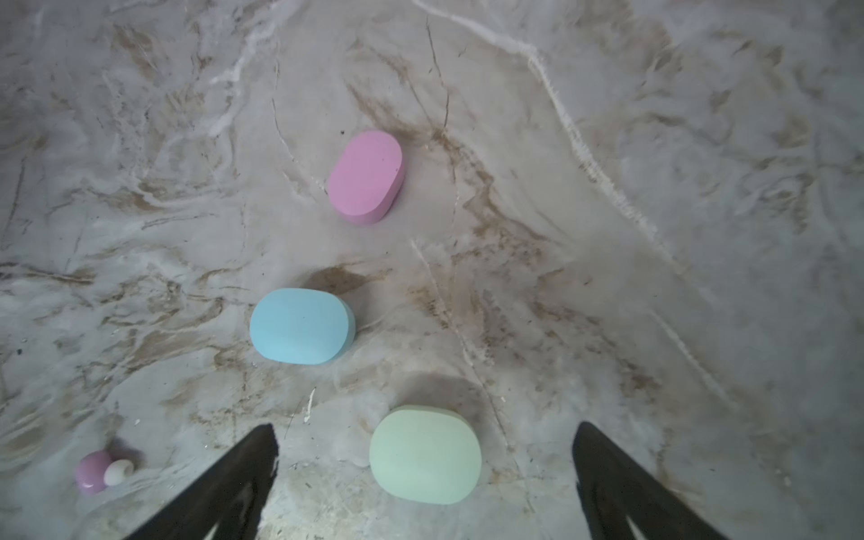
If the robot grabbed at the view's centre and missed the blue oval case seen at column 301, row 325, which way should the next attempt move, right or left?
Left.

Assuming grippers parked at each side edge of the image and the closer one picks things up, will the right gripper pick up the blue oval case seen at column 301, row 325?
No.

